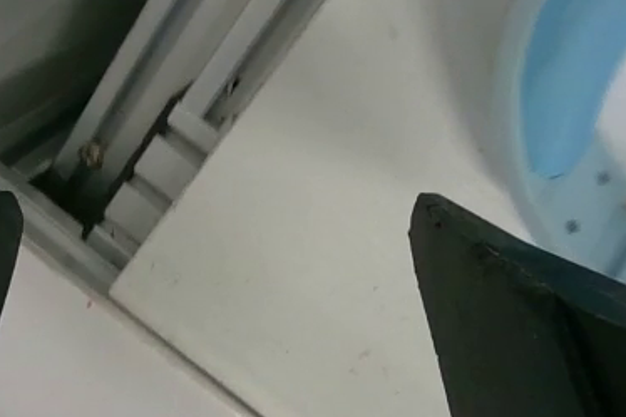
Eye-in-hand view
If the gripper needs to retreat from the headphones @ (568,42), does it go right or left from the camera's viewpoint? left
To slide the headphones @ (568,42) away from the centre of the photo, which side of it should you push on, right or left? left
